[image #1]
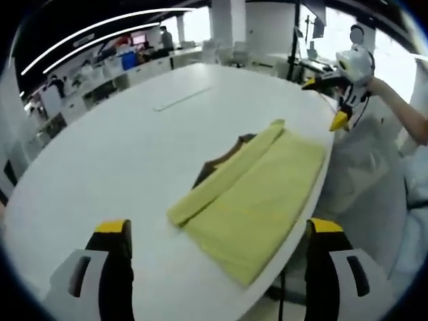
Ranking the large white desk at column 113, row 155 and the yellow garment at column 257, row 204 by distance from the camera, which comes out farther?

The large white desk.

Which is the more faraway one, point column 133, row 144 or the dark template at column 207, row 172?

Point column 133, row 144.

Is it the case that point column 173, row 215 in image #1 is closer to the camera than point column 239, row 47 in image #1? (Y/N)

Y.

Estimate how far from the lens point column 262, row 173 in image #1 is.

292 mm.

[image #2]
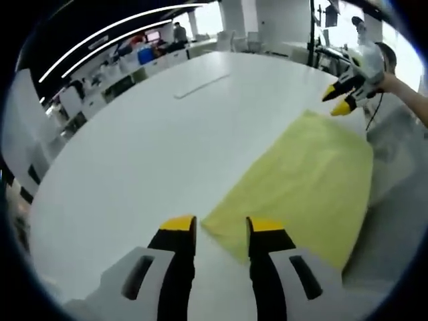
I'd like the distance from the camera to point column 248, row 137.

281 mm.

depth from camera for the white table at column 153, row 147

308 mm.

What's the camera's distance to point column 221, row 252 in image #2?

157 mm.

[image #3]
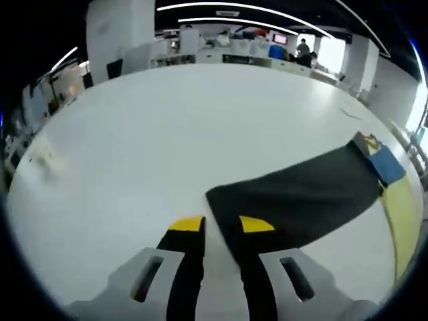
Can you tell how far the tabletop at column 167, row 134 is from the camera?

212 mm.

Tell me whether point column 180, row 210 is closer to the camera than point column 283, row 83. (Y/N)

Y.

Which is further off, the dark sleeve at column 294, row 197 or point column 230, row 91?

Point column 230, row 91.

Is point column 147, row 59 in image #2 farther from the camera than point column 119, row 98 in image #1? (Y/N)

Y.

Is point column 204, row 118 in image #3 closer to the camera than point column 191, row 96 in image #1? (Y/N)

Y.

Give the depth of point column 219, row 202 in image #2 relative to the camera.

206 mm.

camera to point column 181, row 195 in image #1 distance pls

274 mm.

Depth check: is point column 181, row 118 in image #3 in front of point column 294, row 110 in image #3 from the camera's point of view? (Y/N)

Y.

